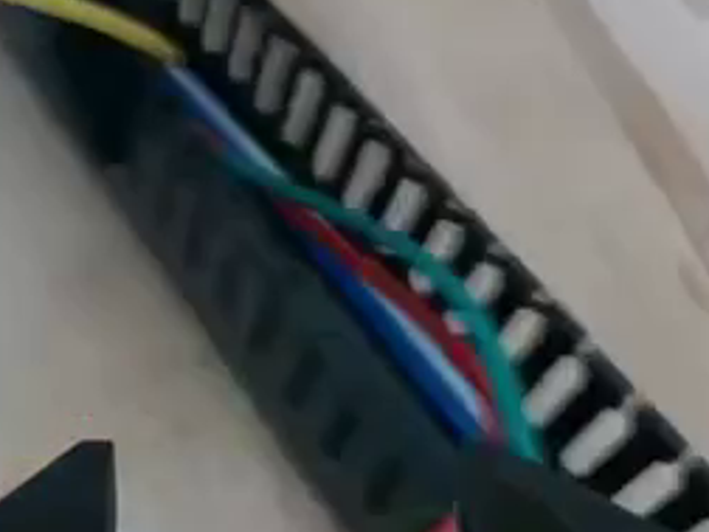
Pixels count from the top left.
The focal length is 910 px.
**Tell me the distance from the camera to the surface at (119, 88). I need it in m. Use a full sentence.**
The camera is separated from the surface at (119, 88) by 0.235 m.

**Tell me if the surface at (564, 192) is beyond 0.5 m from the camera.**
no

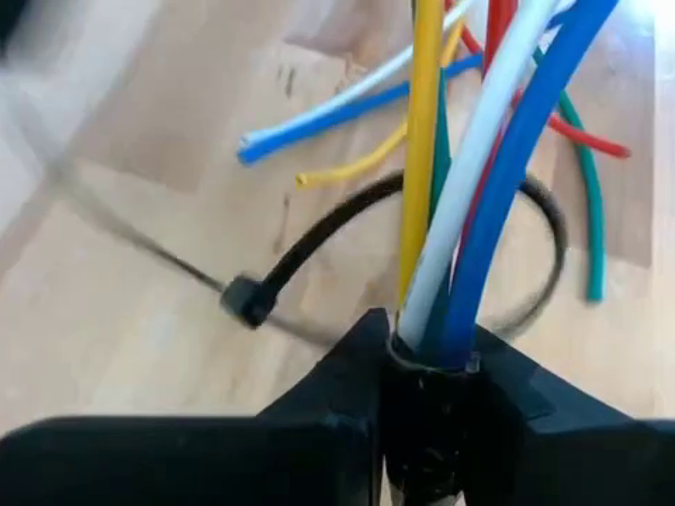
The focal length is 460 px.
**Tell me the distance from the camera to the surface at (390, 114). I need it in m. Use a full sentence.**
The camera is separated from the surface at (390, 114) by 0.200 m.

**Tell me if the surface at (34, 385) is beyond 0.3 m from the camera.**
no

